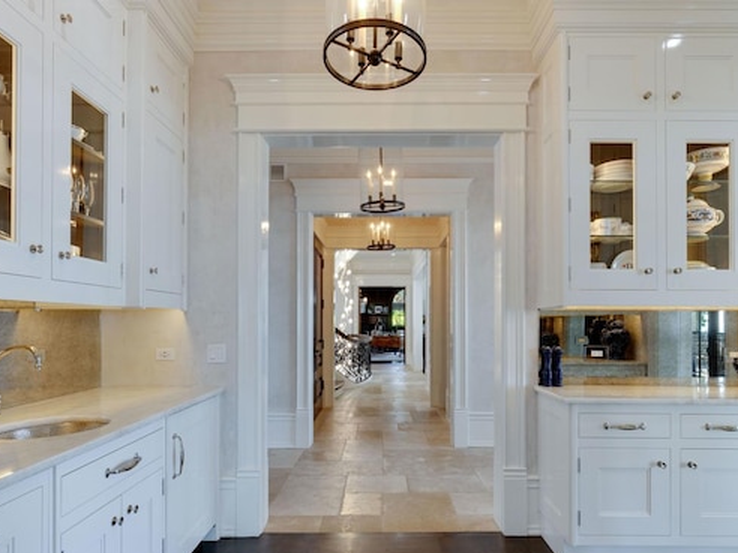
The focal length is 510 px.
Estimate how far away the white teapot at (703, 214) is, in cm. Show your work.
Edge pixels: (698, 197), (698, 236)
Physical size ≈ 22.5 cm
Apparent size = 236 − 197 = 39 px
Depth = focal length × physical size / apparent size = 510 × 22.5 / 39 = 294.2 cm
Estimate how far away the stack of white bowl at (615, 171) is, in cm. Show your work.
Edge pixels: (594, 170), (632, 170)
Physical size ≈ 22.1 cm
Apparent size = 632 − 594 = 38 px
Depth = focal length × physical size / apparent size = 510 × 22.1 / 38 = 296.6 cm
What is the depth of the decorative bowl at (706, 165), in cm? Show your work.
Edge pixels: (687, 161), (730, 161)
Physical size ≈ 24.5 cm
Apparent size = 730 − 687 = 43 px
Depth = focal length × physical size / apparent size = 510 × 24.5 / 43 = 290.6 cm
